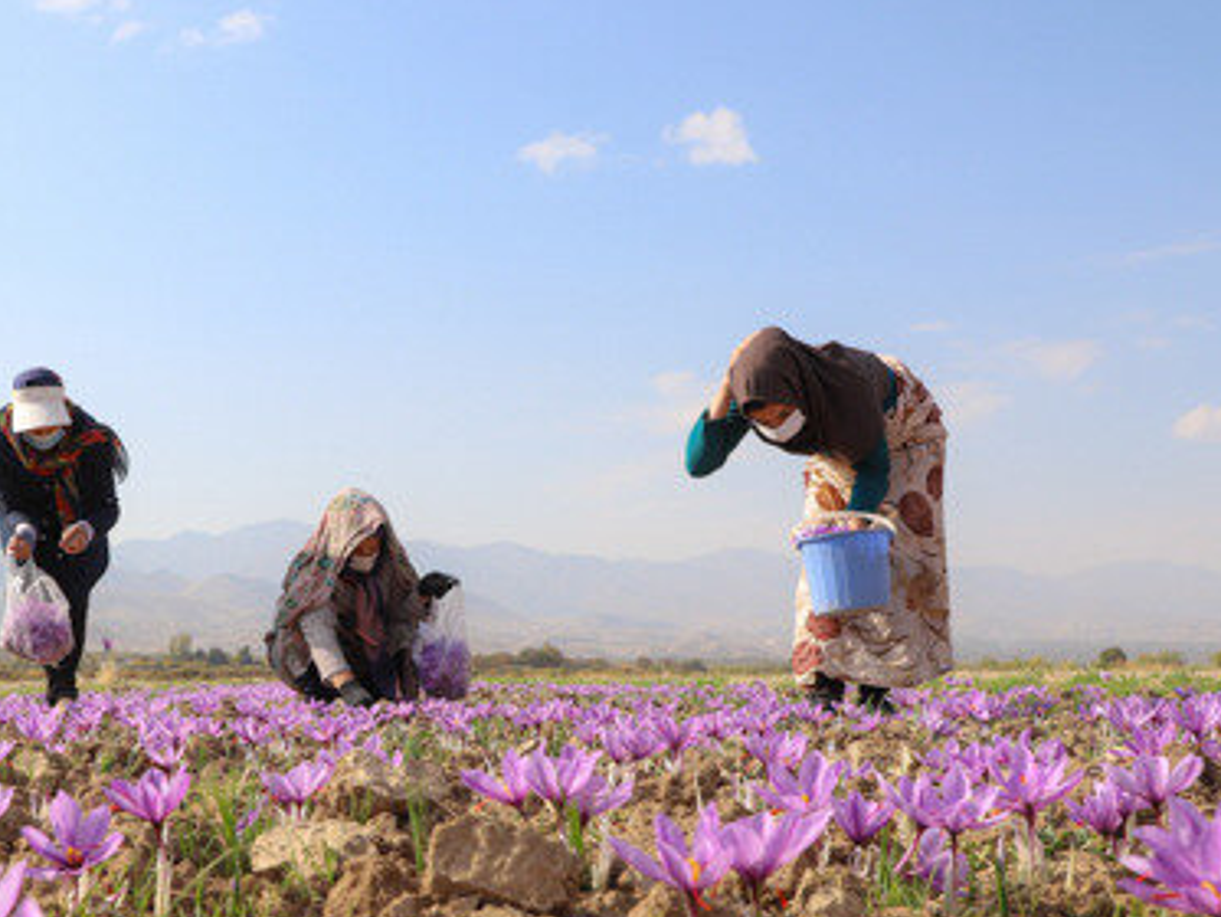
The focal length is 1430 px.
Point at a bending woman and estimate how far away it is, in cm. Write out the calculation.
Location: (849, 473)
Edges: (783, 332), (911, 686)
Apparent span = sqrt((911 - 783)**2 + (686 - 332)**2) = 376 px
Real span ~ 126.5 cm
Distance = focal length * real span / apparent span = 1430 * 126.5 / 376 = 481.1 cm
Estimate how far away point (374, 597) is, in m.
6.138
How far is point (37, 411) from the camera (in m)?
5.914
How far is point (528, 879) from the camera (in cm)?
223.4
